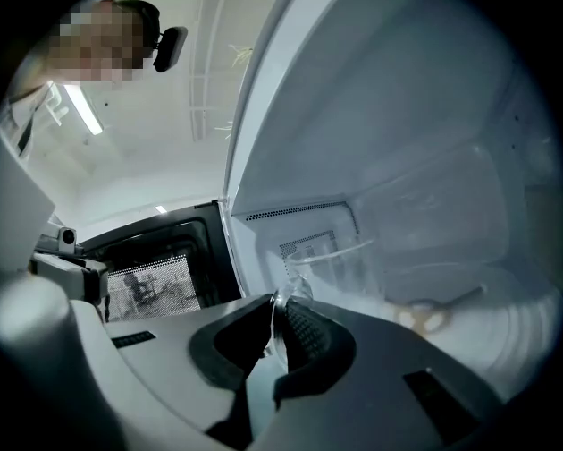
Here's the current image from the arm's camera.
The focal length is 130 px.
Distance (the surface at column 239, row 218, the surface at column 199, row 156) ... 3.020 meters
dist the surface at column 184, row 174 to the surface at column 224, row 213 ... 2.905 meters
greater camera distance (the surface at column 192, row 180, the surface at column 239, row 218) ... The surface at column 192, row 180
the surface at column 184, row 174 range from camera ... 2.211 meters
